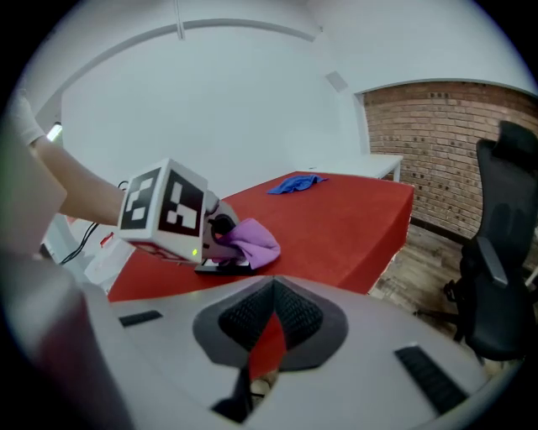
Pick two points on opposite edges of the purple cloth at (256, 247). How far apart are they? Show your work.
True span: about 8.9 cm
Opposite edges: (234, 229), (272, 260)
Apparent span = sqrt((272 - 234)^2 + (260 - 229)^2) = 49 px
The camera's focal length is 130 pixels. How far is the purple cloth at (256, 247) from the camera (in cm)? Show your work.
Depth = focal length * true span / apparent span = 130 * 8.9 / 49 = 23.6 cm
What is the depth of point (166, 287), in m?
0.23
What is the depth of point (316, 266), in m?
0.22
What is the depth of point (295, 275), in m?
0.21
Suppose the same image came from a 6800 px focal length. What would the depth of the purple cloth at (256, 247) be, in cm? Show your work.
Depth = focal length * true span / apparent span = 6800 * 8.9 / 49 = 1235.1 cm
